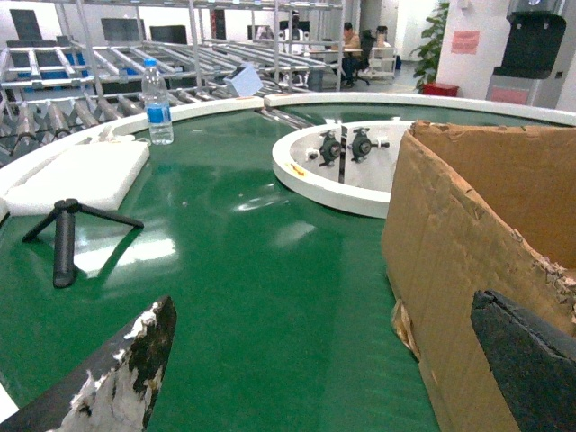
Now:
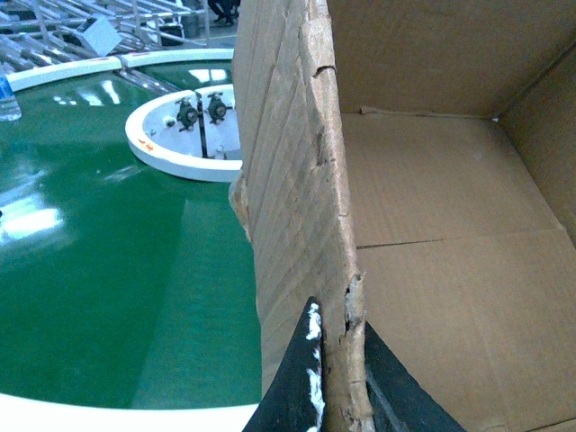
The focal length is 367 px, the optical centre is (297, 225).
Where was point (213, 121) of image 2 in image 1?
[355, 159]
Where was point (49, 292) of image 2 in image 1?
[182, 331]
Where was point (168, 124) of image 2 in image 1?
[311, 157]
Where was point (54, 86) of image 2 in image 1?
[204, 119]
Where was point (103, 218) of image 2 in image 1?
[246, 246]
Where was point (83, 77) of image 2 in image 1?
[228, 113]
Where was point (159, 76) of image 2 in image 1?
[298, 114]
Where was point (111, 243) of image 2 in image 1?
[256, 277]
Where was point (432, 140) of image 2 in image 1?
out of view
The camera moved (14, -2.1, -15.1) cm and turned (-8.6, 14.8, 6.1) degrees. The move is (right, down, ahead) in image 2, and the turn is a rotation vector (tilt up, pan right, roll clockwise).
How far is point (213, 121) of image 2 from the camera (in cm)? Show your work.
Match in image 1: (355, 159)
Lens distortion: small
With the camera's turn undone = (355, 159) rotated by (8.6, -14.8, -6.1) degrees = (249, 99)
Disparity in x = 249 - 213 = 36 px
Pixels from centre = 249 - 297 = -48 px
Depth = (focal length × move right - pixels from centre × move ahead) / disparity = (367 × 14 - (-48) × (-15.1)) / 36 = (5138 - 724.8) / 36 = 4413.2 / 36 = 122.6 cm
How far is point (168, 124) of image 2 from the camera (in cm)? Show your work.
Match in image 1: (311, 157)
Lens distortion: small
With the camera's turn undone = (311, 157) rotated by (8.6, -14.8, -6.1) degrees = (202, 99)
Disparity in x = 202 - 168 = 34 px
Pixels from centre = 202 - 297 = -95 px
Depth = (focal length × move right - pixels from centre × move ahead) / disparity = (367 × 14 - (-95) × (-15.1)) / 34 = (5138 - 1434.5) / 34 = 3703.5 / 34 = 108.9 cm
